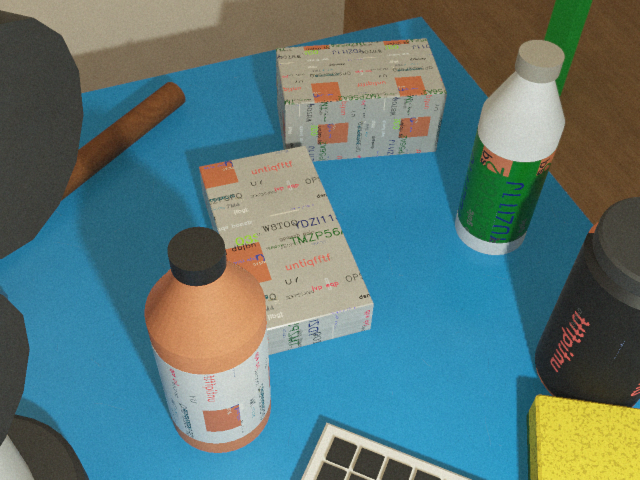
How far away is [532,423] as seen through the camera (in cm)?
51.5

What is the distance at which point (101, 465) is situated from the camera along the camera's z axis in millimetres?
507

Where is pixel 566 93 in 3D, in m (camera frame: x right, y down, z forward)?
(0.678, -0.403, 2.117)

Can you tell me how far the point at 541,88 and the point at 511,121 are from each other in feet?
0.10

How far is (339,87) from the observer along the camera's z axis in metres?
0.65

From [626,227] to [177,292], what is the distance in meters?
0.26

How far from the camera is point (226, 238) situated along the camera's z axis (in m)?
0.59

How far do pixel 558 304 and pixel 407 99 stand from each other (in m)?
0.23

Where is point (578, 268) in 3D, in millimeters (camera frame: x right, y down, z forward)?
(158, 17, 472)

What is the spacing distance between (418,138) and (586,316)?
10.53 inches

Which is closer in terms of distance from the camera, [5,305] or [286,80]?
[5,305]

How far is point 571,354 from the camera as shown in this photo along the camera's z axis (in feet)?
1.64

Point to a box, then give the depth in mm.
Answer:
[360, 99], 644 mm

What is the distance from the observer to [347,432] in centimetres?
51.1

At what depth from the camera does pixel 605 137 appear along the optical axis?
200.7cm

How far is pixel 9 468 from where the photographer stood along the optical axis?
0.41 meters

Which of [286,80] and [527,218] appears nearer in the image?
[527,218]

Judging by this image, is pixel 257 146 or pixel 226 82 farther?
pixel 226 82
